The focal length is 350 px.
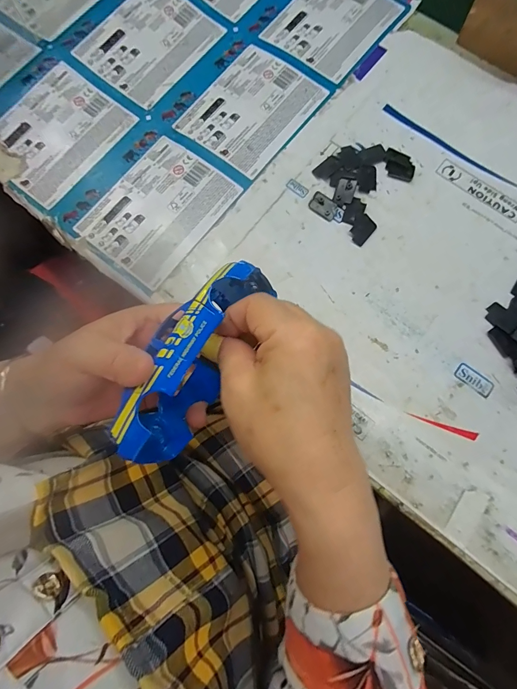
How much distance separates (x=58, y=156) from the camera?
0.37 metres

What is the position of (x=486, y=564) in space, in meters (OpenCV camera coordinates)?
(0.177, 0.168, 0.271)

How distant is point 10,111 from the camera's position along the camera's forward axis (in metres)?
0.37

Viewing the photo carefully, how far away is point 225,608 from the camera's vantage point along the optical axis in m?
0.23

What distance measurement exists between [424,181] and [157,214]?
26.4cm

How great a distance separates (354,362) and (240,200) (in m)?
0.19

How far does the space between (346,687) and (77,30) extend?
1.961 ft

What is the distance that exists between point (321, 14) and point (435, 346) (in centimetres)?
39.2

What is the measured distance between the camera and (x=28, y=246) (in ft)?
2.21

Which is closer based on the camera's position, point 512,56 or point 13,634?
point 13,634

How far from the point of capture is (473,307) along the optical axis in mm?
303

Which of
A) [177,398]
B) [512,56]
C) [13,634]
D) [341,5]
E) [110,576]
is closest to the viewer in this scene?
[13,634]

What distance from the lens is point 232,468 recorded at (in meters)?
0.35

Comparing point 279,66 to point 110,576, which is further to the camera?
point 279,66

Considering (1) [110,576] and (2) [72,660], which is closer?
(2) [72,660]

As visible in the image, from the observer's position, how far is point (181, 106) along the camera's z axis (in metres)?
0.37

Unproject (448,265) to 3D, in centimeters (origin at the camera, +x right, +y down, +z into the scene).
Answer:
(17.9, -7.5, 31.3)

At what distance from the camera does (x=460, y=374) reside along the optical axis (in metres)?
0.30

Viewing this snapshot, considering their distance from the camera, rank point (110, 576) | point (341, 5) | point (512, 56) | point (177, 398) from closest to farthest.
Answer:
point (110, 576)
point (177, 398)
point (512, 56)
point (341, 5)

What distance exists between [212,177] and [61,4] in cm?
30.2

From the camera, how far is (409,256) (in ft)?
1.05

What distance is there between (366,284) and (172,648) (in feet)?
0.93

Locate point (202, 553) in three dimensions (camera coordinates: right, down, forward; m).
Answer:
(-0.036, 0.136, 0.246)
